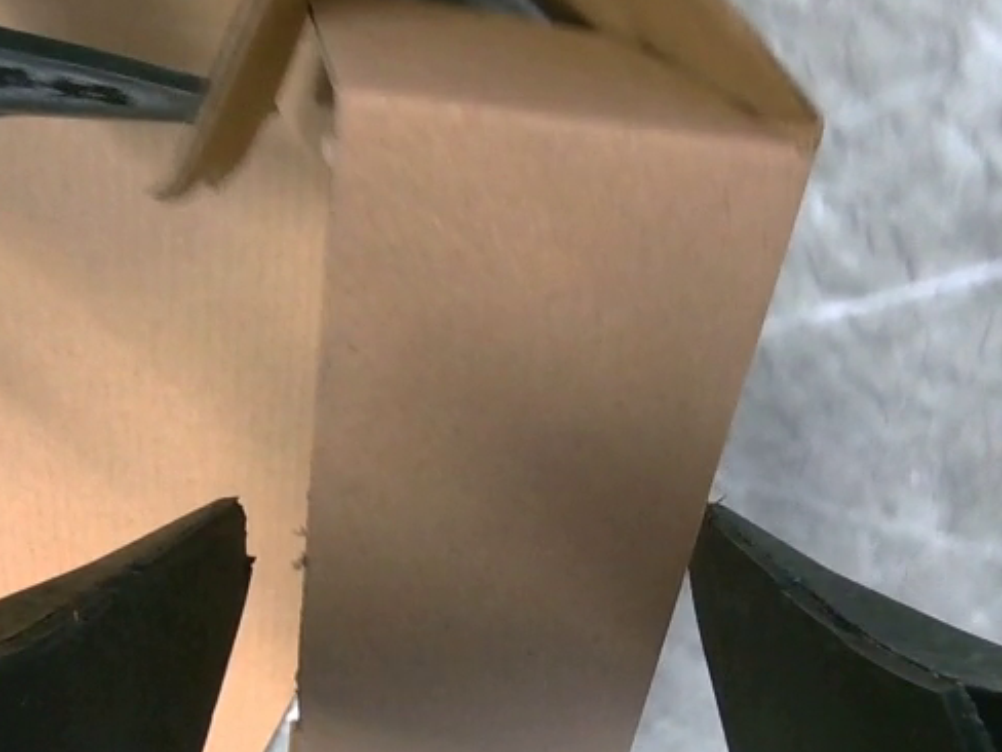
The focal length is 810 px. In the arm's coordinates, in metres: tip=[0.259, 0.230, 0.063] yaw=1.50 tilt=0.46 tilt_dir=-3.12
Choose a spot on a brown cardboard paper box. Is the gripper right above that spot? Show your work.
Brown cardboard paper box: pixel (70, 358)
Where the gripper would land: (464, 521)
Offset right in the picture: about -0.099 m
Offset up in the picture: about 0.012 m
Picture right, in the arm's axes = (cos(yaw), sin(yaw)) = (cos(1.50), sin(1.50)) = (0.071, 0.997)
Picture up, in the arm's axes = (-sin(yaw), cos(yaw)) = (-0.997, 0.071)
Move = offset right * picture right + offset up * picture up = -0.099 * (0.071, 0.997) + 0.012 * (-0.997, 0.071) = (-0.019, -0.098) m
Target = tip + move = (0.259, 0.230) + (-0.019, -0.098) = (0.240, 0.132) m
Distance to move = sqrt((-0.019)^2 + (-0.098)^2) = 0.100 m
Lined up (within 0.02 m)? 0.100 >= 0.02, so no
